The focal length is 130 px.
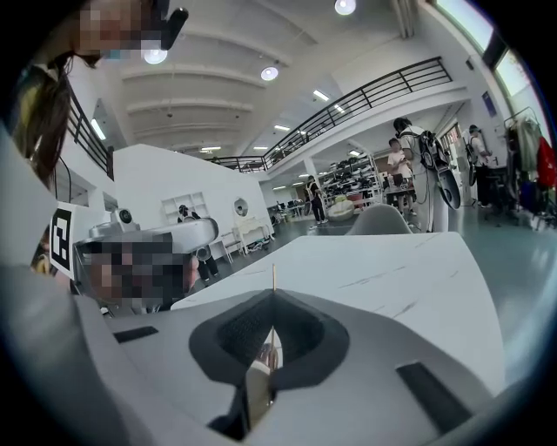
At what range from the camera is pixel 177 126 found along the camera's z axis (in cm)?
414.5

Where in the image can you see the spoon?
(272, 277)

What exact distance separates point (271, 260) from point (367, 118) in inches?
167.43

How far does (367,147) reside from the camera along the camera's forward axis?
4.546 m

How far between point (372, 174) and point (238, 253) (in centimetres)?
438.0

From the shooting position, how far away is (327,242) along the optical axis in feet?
1.760

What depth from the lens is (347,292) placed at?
9.04 inches

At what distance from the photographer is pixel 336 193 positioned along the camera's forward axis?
422.2 centimetres

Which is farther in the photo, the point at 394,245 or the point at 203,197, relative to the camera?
the point at 203,197

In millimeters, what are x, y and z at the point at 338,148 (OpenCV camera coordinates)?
(2162, -2635, 3966)

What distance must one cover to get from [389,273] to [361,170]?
4181mm

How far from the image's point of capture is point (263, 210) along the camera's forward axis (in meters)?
4.296

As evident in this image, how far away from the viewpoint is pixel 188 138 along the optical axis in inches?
205.46

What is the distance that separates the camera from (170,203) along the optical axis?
96.26 inches

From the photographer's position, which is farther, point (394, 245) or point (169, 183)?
point (169, 183)

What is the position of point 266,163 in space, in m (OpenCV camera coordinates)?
(-0.453, -2.955, 6.045)

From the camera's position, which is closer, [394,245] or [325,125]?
[394,245]

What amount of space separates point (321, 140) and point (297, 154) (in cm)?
105.9
